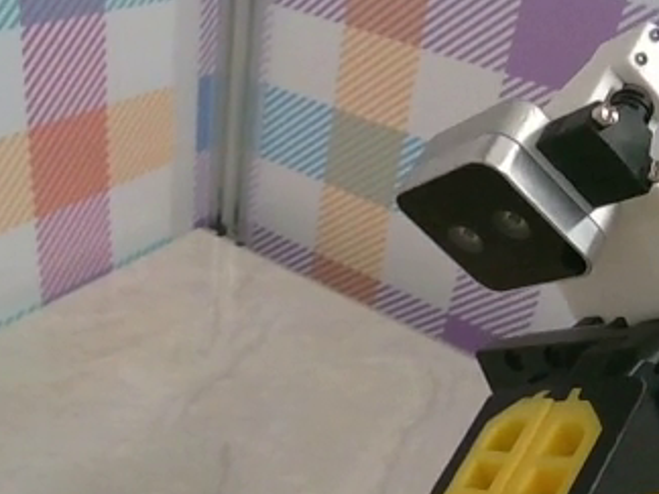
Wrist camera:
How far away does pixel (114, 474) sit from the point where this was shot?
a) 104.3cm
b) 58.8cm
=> b) 58.8cm
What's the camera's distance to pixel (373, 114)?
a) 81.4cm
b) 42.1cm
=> a) 81.4cm
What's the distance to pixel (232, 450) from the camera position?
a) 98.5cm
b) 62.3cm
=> b) 62.3cm
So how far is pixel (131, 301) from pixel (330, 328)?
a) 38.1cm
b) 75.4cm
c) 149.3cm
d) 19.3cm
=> d) 19.3cm
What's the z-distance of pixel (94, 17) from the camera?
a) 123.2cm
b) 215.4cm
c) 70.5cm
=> c) 70.5cm
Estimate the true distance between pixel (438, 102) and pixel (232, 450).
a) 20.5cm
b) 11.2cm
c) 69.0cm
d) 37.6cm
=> d) 37.6cm
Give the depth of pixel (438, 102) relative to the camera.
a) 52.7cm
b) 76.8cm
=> b) 76.8cm
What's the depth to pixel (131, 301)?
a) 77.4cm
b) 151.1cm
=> a) 77.4cm
